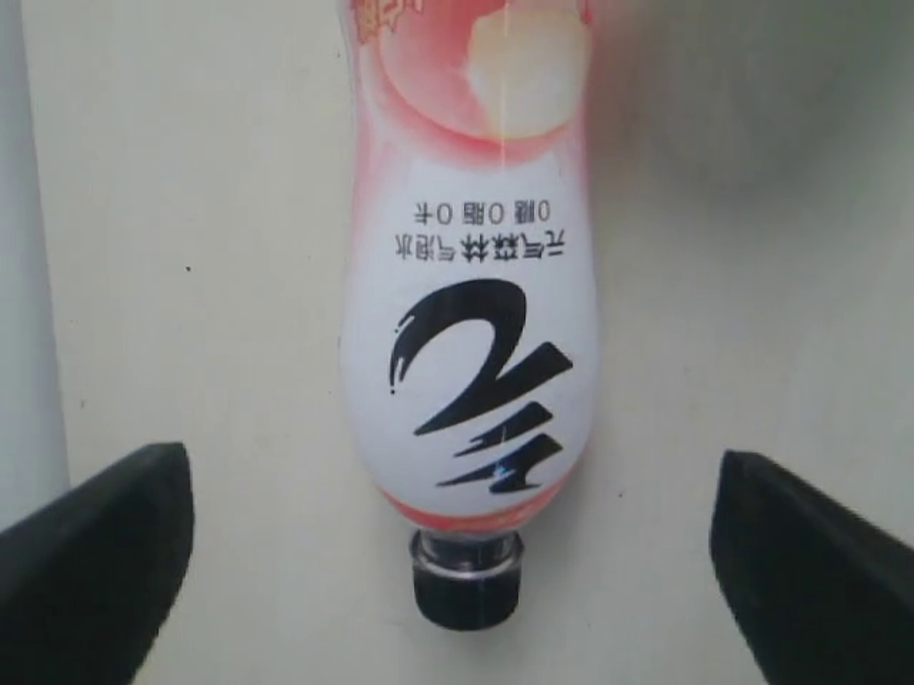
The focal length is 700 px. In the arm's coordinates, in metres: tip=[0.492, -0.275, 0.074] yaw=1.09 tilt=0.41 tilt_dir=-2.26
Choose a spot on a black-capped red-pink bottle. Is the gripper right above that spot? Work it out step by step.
Black-capped red-pink bottle: at (471, 344)
Going straight down, the gripper lands at: (528, 415)
Error right in the picture ≈ -0.013 m
Error up in the picture ≈ 0.016 m
Picture right, in the arm's axes = (cos(yaw), sin(yaw)) = (cos(1.09), sin(1.09)) = (0.462, 0.887)
Picture up, in the arm's axes = (-sin(yaw), cos(yaw)) = (-0.887, 0.462)
Move = error right × picture right + error up × picture up = -0.013 × (0.462, 0.887) + 0.016 × (-0.887, 0.462) = (-0.020, -0.004) m
Goal = tip + move = (0.492, -0.275) + (-0.020, -0.004) = (0.472, -0.279) m
Distance to move = √((-0.020)² + (-0.004)²) = 0.02040 m
Lined up (within 0.02 m)? 0.02040 ≥ 0.02, so no
